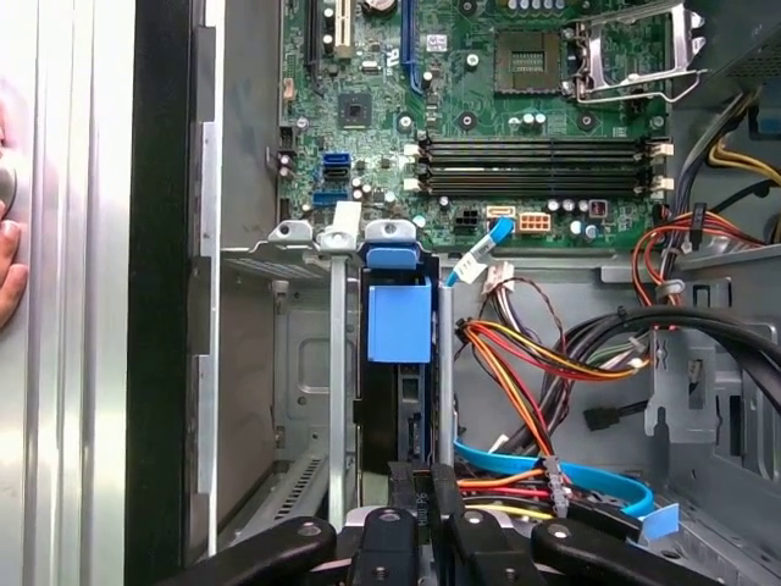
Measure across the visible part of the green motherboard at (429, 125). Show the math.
Actual size: about 24.2 cm
Edges: (281, 125), (665, 125)
Size in pixels = 665 - 281 = 384 px
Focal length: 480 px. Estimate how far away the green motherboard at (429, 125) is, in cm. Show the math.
Depth = focal length * actual size / size in pixels = 480 * 24.2 / 384 = 30.2 cm
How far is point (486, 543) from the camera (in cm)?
9.8
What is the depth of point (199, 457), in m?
0.15
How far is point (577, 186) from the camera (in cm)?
29.6
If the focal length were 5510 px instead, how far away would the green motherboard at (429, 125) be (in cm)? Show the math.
Depth = focal length * actual size / size in pixels = 5510 * 24.2 / 384 = 347.2 cm
